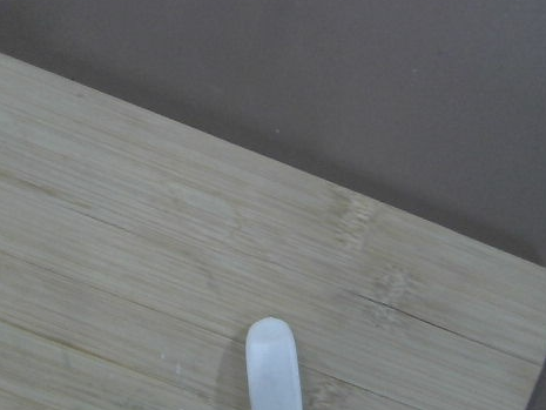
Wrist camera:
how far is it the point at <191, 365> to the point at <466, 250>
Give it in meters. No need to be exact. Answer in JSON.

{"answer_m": 0.11}

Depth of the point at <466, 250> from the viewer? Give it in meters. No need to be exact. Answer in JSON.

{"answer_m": 0.20}

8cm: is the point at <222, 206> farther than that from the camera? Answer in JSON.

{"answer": true}

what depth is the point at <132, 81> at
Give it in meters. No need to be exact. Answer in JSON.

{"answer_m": 0.20}

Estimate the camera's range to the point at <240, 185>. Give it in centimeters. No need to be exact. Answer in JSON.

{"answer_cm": 19}

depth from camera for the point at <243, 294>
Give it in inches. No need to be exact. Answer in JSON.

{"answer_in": 8}

